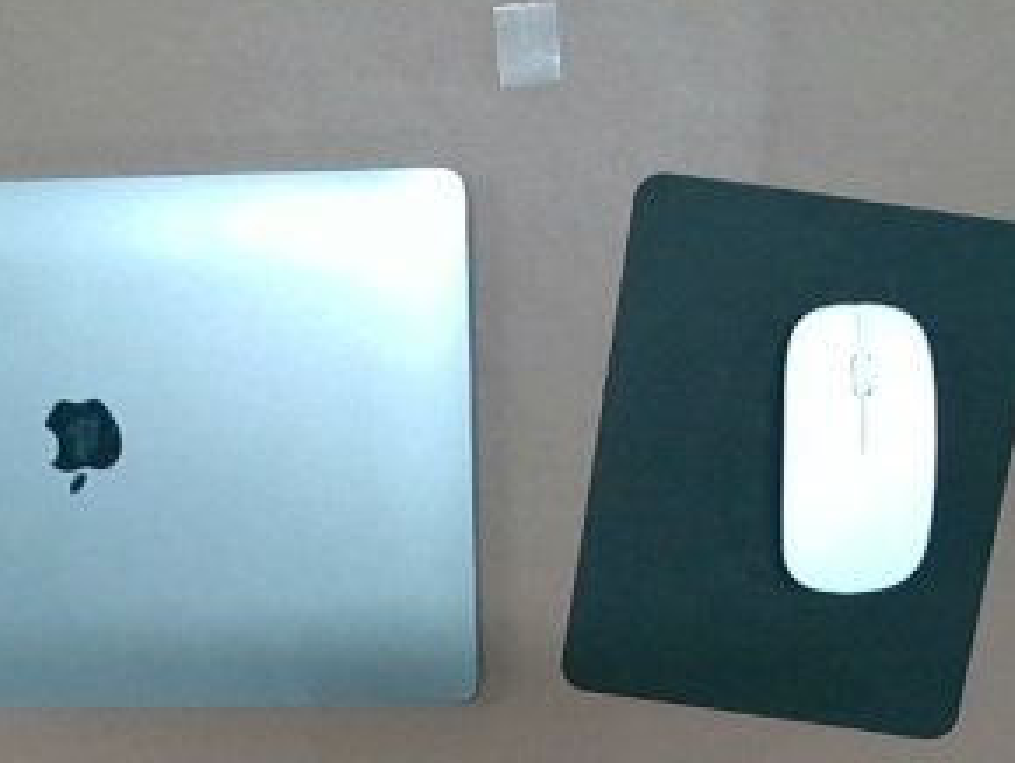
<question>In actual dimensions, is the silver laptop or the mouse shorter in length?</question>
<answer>the mouse</answer>
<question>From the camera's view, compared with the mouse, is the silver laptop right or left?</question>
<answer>left</answer>
